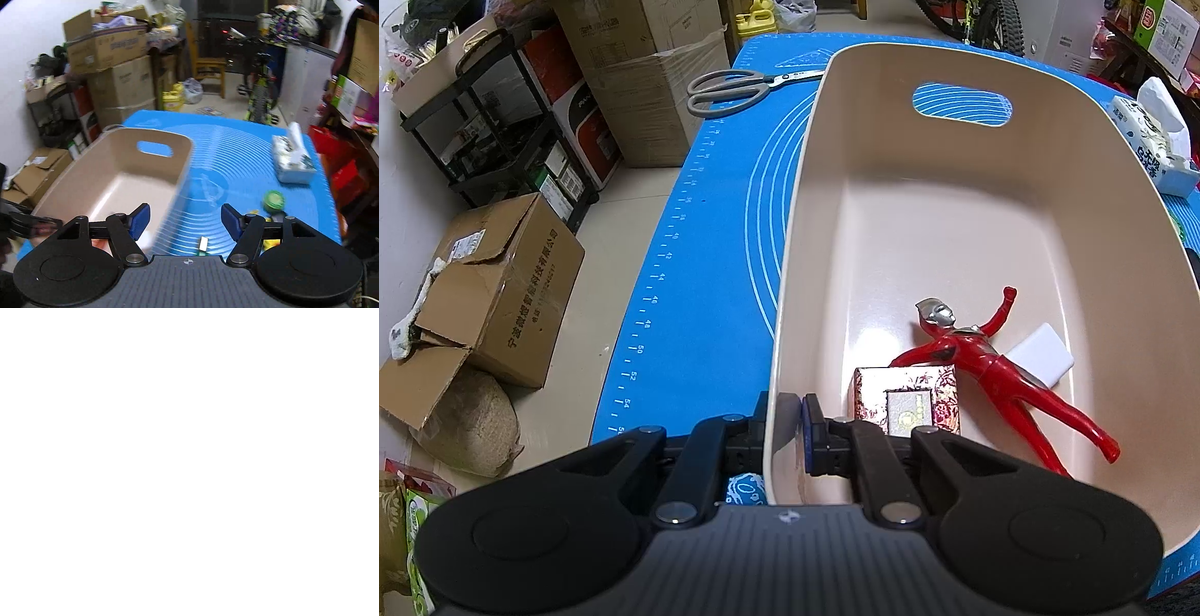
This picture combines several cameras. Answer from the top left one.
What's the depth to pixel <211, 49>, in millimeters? Around 2488mm
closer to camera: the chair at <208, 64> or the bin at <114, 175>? The bin
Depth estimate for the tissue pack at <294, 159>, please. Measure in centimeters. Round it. Around 34cm
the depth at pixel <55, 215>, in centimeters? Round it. Around 23cm
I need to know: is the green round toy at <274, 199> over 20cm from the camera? Yes
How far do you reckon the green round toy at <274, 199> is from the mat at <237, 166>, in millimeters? Around 132mm
